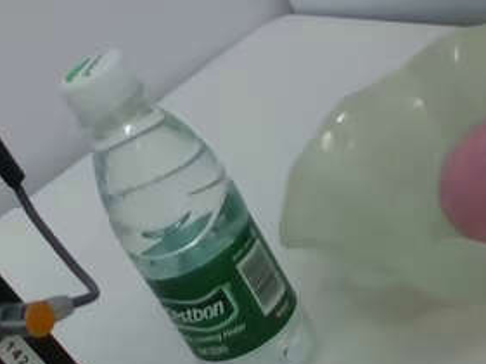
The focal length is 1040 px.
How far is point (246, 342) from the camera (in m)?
0.492
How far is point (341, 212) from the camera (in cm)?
55.0
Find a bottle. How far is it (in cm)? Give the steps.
Position in the image: (182, 221)
Opposite edges: (130, 255), (235, 188)
Span in pixels = √((235 − 130)² + (255 − 188)²) = 125 px
True span ≈ 5.7 cm
Depth = focal length × true span ÷ span in pixels = 1040 × 5.7 ÷ 125 = 47.4 cm
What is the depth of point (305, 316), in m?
0.514
